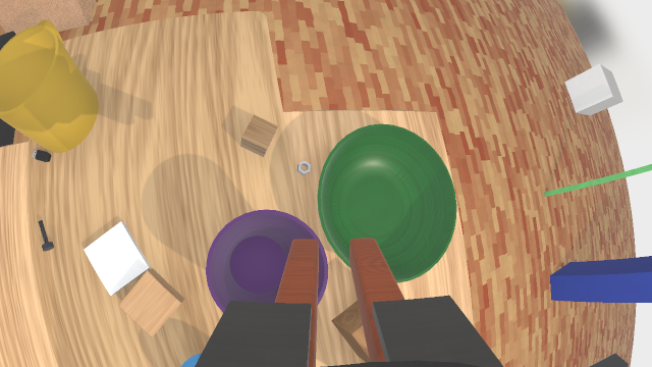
the mug seen at (57, 97) axial distance ahead of gripper = 60 mm
sideways and up-down fingertip shift to the mug seen at (57, 97) = left by 237 mm / up by 99 mm
side shift to align with the block seen at (258, 136) = left by 69 mm
tool tip to the bolt along axis = 72 mm
